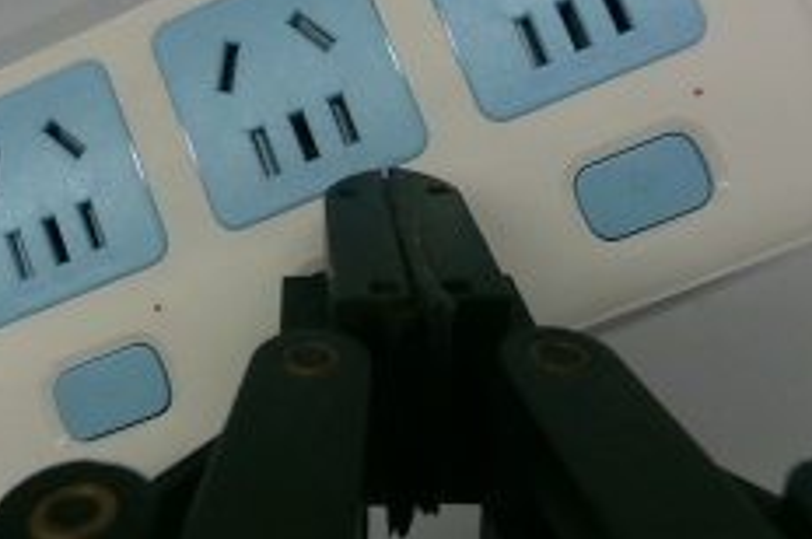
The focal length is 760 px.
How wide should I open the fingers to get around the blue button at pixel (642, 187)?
1.1 cm
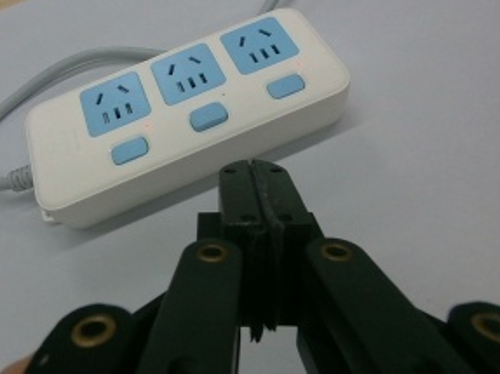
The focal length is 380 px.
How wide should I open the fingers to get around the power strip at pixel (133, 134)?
7.2 cm
